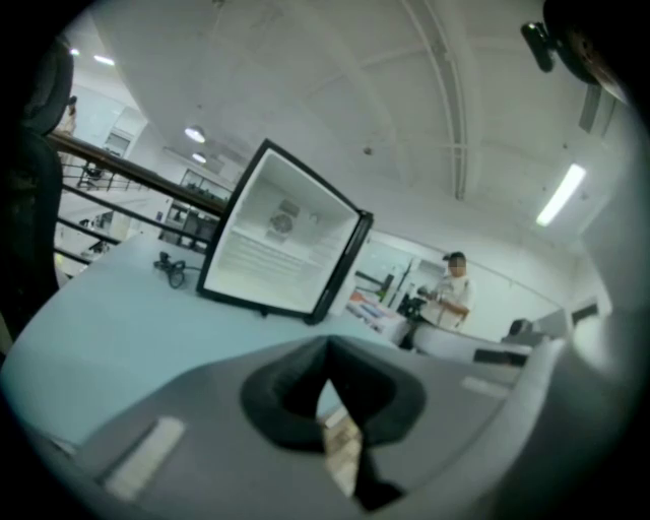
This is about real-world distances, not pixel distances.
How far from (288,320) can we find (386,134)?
3205 millimetres

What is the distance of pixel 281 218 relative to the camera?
591mm

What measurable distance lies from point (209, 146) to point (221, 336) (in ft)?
15.549

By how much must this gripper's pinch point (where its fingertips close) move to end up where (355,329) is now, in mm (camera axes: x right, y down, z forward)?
(139, 288, 600)

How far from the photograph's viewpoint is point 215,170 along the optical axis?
10.888 ft

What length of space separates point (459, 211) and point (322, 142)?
3368mm

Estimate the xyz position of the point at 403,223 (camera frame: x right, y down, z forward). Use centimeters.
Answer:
(176.6, -83.8, 322.6)

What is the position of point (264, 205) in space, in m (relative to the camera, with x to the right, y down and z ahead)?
(-0.235, -0.210, 0.542)

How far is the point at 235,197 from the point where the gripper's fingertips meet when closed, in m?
0.377

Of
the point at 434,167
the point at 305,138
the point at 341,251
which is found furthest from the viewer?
the point at 305,138

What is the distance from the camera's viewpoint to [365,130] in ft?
7.498

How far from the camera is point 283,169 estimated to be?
0.393 meters

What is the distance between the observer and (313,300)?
0.548 meters

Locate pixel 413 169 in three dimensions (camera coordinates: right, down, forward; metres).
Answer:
(1.882, -1.971, 2.739)

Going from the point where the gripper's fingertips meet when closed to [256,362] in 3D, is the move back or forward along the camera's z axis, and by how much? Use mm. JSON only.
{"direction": "back", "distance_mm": 51}

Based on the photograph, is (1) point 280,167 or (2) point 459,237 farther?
(2) point 459,237

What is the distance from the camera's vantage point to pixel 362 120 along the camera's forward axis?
6.836 feet

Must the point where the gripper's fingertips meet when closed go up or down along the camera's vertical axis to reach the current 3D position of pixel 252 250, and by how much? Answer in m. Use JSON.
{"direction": "up", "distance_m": 0.094}

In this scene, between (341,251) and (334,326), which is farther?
(334,326)

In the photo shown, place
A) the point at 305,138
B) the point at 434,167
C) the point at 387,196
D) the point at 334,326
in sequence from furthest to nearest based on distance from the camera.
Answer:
the point at 387,196, the point at 305,138, the point at 434,167, the point at 334,326

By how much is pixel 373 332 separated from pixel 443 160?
3.184m

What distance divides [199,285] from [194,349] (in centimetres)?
18.0

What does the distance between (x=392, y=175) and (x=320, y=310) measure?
3796 millimetres

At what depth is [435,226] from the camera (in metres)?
2.823

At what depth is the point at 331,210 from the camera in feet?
1.874

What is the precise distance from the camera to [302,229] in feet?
2.135

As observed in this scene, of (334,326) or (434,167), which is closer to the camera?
(334,326)
